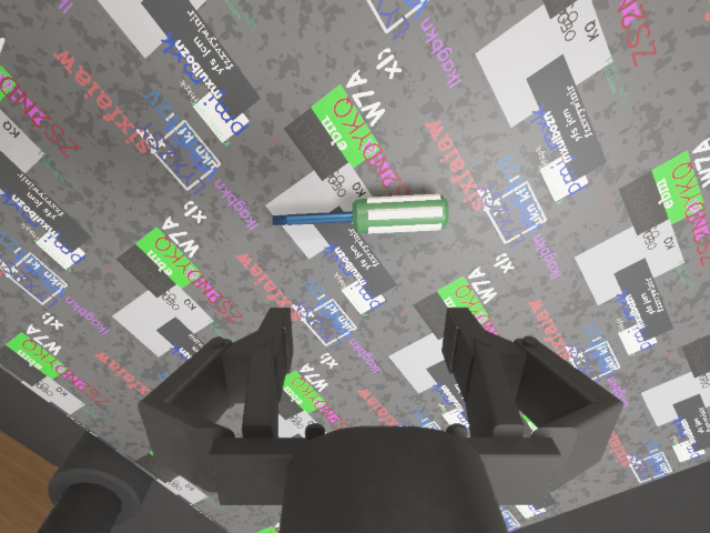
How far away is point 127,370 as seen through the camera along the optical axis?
0.335 m

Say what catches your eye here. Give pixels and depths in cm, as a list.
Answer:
- screwdriver (382, 214): 25.2 cm

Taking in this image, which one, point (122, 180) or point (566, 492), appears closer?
point (122, 180)

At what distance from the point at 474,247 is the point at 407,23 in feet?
0.496

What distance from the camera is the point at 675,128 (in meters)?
0.257

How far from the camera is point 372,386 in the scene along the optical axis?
0.349 meters

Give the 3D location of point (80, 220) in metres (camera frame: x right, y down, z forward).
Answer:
(-0.196, -0.033, 0.274)

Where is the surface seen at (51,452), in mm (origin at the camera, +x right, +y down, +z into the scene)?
(-1328, 813, 1669)

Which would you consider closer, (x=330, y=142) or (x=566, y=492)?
(x=330, y=142)

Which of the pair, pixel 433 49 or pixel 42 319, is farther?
pixel 42 319

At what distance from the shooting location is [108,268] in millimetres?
291

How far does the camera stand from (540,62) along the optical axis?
238 millimetres

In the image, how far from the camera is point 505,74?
240 millimetres

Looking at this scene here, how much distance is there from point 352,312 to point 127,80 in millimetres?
218

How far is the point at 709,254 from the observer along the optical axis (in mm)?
298

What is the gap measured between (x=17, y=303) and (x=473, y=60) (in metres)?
0.377

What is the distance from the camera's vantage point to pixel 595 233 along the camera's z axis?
28.8 cm

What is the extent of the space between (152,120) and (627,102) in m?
0.297
